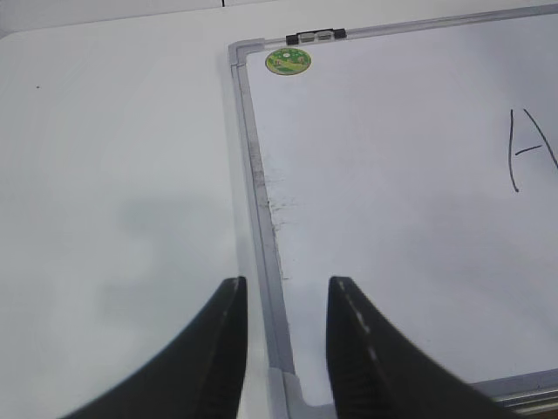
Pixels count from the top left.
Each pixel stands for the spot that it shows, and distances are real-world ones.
Q1. If I drew a straight line from the point at (105,44) to the point at (363,346), how long would it be?
A1. 59.7 centimeters

Q2. If I drew a straight line from the point at (228,331) to the point at (122,19), how long would it be?
A2. 62.8 centimeters

Q3. If I drew a straight line from the point at (343,161) to the point at (227,233), how long would it be?
A3. 13.3 centimeters

